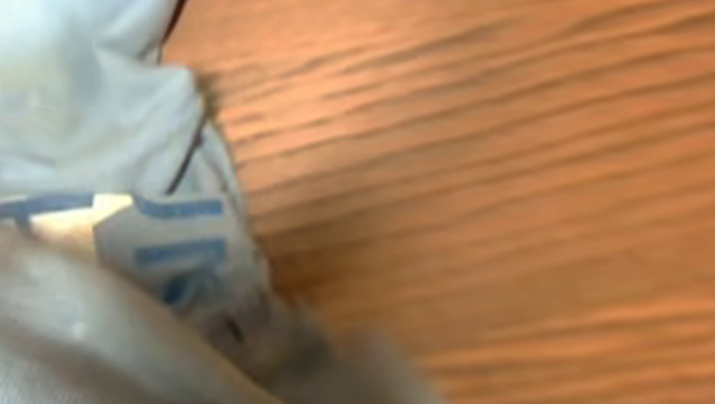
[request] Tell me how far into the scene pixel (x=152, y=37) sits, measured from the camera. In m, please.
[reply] 0.276 m
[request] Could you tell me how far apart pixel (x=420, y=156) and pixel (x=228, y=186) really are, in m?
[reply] 0.075 m
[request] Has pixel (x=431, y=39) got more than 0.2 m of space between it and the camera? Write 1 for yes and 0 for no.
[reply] 1
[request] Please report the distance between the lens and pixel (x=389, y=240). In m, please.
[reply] 0.287 m
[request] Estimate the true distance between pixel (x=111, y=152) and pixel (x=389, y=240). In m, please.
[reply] 0.110 m
